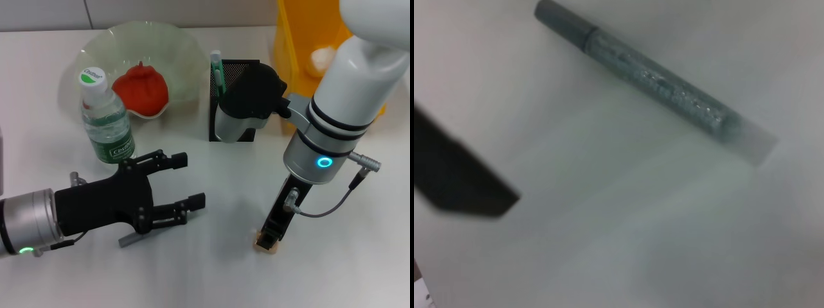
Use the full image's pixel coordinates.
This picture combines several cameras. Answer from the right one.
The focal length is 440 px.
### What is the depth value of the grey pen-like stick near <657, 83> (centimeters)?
Roughly 19.9 centimeters.

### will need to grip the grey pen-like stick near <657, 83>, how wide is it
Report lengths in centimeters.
Roughly 1.4 centimeters.

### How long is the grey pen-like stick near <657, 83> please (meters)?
Roughly 0.131 meters.

